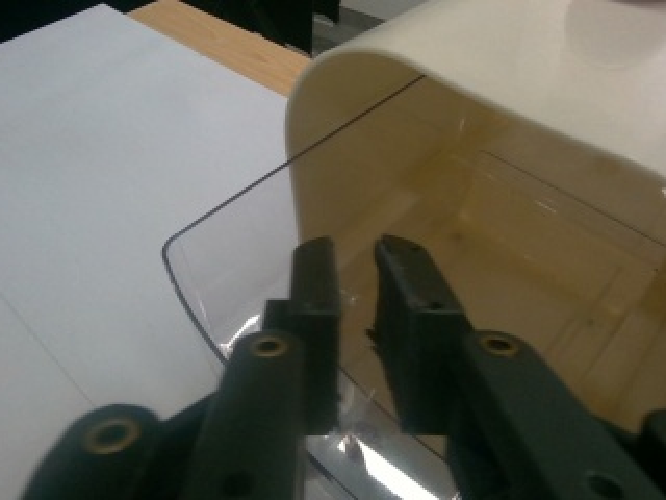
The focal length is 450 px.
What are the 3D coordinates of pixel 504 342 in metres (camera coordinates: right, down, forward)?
(0.025, 0.013, 0.066)

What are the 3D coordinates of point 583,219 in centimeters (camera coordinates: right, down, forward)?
(13.9, -1.7, 25.5)

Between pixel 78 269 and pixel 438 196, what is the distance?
0.251 m

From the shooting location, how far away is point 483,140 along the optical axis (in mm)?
260

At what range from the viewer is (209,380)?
0.268 meters

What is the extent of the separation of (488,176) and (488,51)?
0.624 feet

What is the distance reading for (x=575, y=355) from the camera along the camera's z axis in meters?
0.264

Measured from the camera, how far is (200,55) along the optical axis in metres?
0.497

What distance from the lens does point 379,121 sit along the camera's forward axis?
0.172 meters

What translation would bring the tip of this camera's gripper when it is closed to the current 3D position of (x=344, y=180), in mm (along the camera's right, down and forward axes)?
(0, -34, 64)

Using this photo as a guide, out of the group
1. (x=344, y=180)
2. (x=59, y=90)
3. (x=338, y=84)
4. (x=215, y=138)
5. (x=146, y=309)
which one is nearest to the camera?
(x=338, y=84)

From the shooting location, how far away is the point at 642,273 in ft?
0.827

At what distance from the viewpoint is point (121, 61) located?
19.01 inches

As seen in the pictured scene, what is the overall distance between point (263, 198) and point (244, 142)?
278 millimetres

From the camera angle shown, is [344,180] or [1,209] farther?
[1,209]

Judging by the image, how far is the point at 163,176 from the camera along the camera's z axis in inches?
14.78

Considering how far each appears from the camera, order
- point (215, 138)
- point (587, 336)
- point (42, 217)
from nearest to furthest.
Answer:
point (587, 336) < point (42, 217) < point (215, 138)

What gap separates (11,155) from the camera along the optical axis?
0.384 meters

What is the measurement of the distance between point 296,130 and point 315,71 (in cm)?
2.3

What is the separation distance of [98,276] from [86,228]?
0.050m

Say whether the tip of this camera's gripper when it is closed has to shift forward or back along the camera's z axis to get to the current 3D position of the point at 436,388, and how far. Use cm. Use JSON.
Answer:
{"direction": "back", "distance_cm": 4.2}

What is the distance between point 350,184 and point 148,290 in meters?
0.189

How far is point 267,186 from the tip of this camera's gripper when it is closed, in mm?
48

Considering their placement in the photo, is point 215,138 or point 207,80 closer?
point 215,138

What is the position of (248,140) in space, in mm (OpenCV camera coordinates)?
(-77, -99, 407)

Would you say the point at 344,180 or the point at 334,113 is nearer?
the point at 334,113

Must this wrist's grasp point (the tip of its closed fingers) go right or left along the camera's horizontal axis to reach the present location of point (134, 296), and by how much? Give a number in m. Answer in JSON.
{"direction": "left", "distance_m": 0.140}
